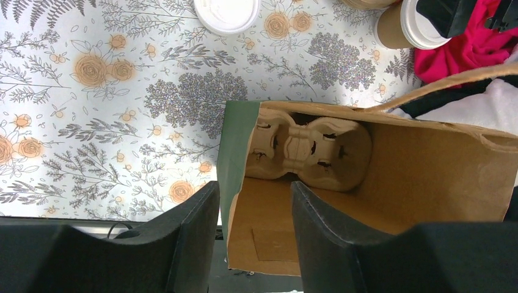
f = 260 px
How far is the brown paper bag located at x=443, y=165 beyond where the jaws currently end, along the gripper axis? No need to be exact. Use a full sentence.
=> The forward offset of the brown paper bag located at x=443, y=165 from the gripper's fingertips along the gripper's pointing direction is 8cm.
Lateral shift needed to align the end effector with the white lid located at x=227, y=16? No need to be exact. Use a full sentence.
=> The arm's lateral step to align the jaws with the white lid located at x=227, y=16 is 4cm to the left.
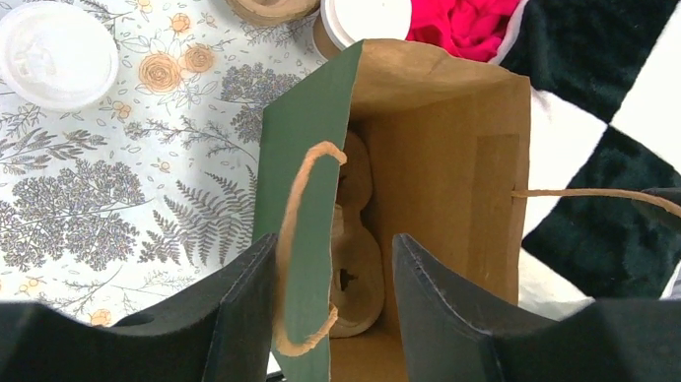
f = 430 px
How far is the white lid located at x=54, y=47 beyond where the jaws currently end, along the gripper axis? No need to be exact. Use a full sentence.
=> The forward offset of the white lid located at x=54, y=47 from the gripper's fingertips along the gripper's pointing direction is 24cm.
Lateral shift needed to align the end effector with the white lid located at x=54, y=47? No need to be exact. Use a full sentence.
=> The arm's lateral step to align the jaws with the white lid located at x=54, y=47 is 25cm to the left.
